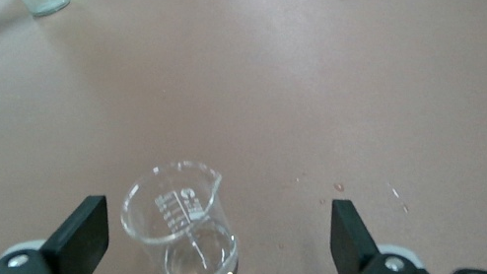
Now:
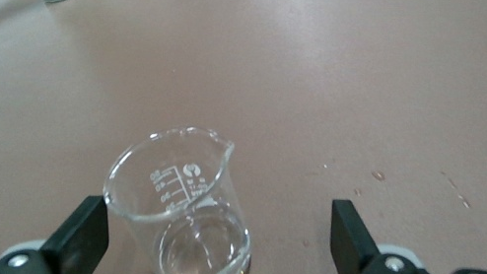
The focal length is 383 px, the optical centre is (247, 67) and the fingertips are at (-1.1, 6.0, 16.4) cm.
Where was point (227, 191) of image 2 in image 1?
[216, 208]
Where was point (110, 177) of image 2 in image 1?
[125, 209]
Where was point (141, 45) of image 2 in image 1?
[132, 64]
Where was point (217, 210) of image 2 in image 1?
[209, 223]
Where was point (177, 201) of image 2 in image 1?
[177, 217]
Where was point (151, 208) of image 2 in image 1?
[156, 225]
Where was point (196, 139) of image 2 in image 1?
[191, 171]
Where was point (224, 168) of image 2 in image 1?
[215, 194]
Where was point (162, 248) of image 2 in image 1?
[166, 256]
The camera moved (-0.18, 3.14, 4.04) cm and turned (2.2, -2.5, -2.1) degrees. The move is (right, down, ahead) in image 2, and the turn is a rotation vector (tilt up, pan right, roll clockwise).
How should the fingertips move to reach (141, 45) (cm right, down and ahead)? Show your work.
Match in image 1: (132, 64)
Lens distortion: small
Without the rotation = (132, 64) rotated by (-2.2, 2.5, 2.1) degrees = (150, 75)
Disparity in y = 75 - 45 = 30 px
Pixels from centre = 75 - 67 = 8 px
Depth = (focal length × move down - pixels from centre × move ahead) / disparity = (383 × 3.14 - 8 × 4.04) / 30 = (1202.62 - 32.32) / 30 = 1170.3 / 30 = 39.0 cm
Right of the camera = (x - centre x) × depth / focal length = (141 - 247) × 39.0 / 383 = -10.8 cm
Down from the camera = (y - centre y) × depth / focal length = (45 - 67) × 39.0 / 383 = -2.2 cm
Offset = (right, down, depth) - fingertips = (-10.8, -2.2, 39.0) - (-1.1, 6.0, 16.4) = (-9.7, -8.2, 22.6) cm
Between the fingers? no
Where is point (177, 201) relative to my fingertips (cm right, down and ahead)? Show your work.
Match in image 1: (177, 217)
Lens distortion: small
Without the rotation = (177, 217) rotated by (-2.2, 2.5, 2.1) degrees = (187, 231)
Disparity in y = 231 - 201 = 30 px
Pixels from centre = 231 - 67 = 164 px
Depth = (focal length × move down - pixels from centre × move ahead) / disparity = (383 × 3.14 - 164 × 4.04) / 30 = (1202.62 - 662.56) / 30 = 540.06 / 30 = 18.0 cm
Right of the camera = (x - centre x) × depth / focal length = (177 - 247) × 18.0 / 383 = -3.3 cm
Down from the camera = (y - centre y) × depth / focal length = (201 - 67) × 18.0 / 383 = 6.3 cm
Offset = (right, down, depth) - fingertips = (-3.3, 6.3, 18.0) - (-1.1, 6.0, 16.4) = (-2.2, 0.3, 1.6) cm
Between the fingers? maybe
